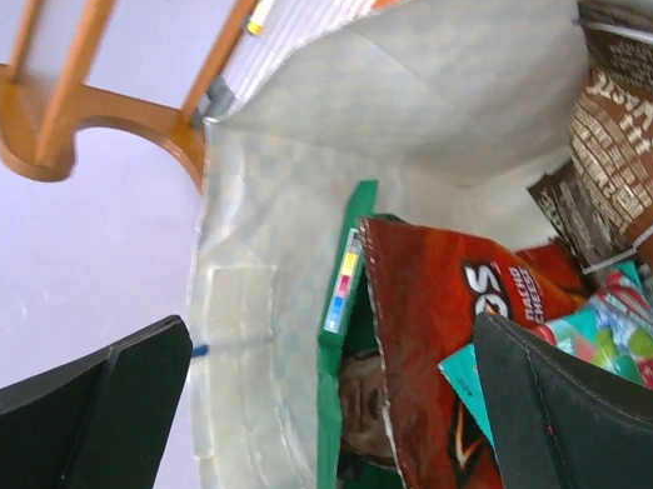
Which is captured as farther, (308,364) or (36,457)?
(308,364)

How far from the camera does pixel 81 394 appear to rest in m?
0.090

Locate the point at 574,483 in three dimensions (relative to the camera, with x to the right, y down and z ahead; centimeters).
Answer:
(4.3, 4.1, 8.0)

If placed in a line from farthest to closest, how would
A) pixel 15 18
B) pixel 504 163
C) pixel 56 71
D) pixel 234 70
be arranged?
1. pixel 15 18
2. pixel 234 70
3. pixel 504 163
4. pixel 56 71

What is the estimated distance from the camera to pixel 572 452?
0.081 metres

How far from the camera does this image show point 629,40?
18.4cm

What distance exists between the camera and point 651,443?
0.194ft

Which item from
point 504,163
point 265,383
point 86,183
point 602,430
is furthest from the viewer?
point 86,183

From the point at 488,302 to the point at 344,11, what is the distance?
8.37 inches

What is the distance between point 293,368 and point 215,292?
0.065 metres

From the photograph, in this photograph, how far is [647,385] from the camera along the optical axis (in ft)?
0.902

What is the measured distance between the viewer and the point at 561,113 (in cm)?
28.2

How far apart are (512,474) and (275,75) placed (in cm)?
15.9

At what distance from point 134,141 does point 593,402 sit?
2.227ft

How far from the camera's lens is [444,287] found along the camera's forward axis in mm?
261

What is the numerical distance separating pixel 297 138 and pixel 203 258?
7.9cm

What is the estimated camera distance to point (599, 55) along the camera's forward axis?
20.8cm

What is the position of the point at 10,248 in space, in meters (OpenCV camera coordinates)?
(-0.298, 0.004, 0.478)

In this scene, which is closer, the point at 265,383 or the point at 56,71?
the point at 265,383

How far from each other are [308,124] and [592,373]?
18.4 centimetres

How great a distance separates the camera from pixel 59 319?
46.6 cm

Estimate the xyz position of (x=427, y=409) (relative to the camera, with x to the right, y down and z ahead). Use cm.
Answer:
(4.9, 8.1, 23.4)

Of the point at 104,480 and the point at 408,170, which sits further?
the point at 408,170
